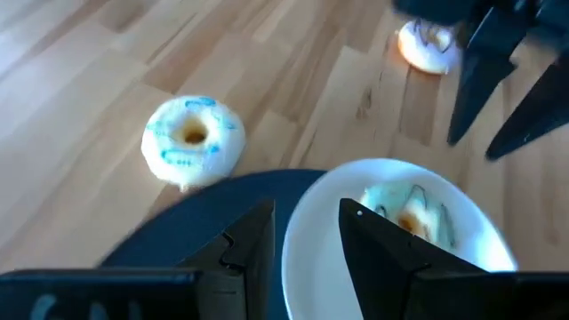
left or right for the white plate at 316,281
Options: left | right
right
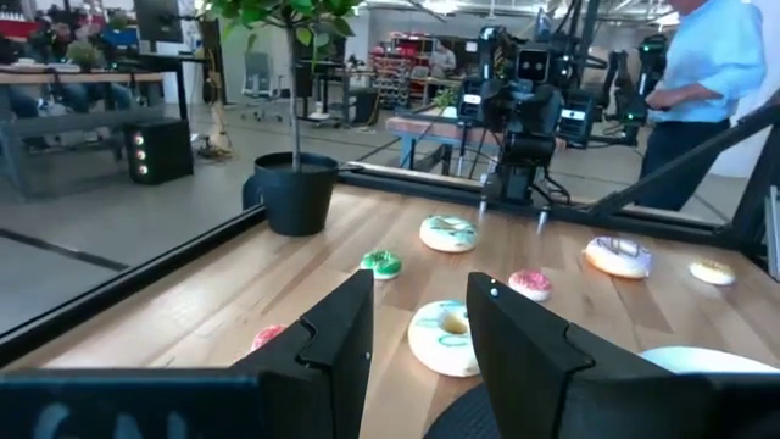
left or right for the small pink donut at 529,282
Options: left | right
right
